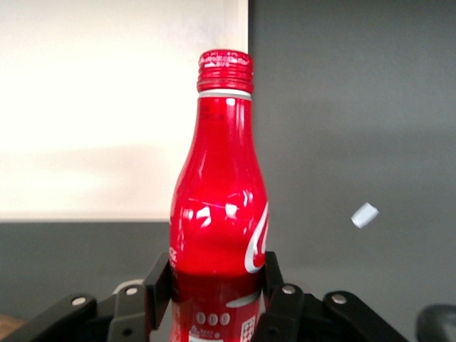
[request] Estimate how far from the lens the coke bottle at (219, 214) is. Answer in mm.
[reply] 116 mm.
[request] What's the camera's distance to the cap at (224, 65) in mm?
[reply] 122 mm.
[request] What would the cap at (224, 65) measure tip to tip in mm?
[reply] 26 mm.
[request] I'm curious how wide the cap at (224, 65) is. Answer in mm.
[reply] 18 mm.
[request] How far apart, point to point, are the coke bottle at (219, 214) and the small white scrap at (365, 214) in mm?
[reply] 274 mm.
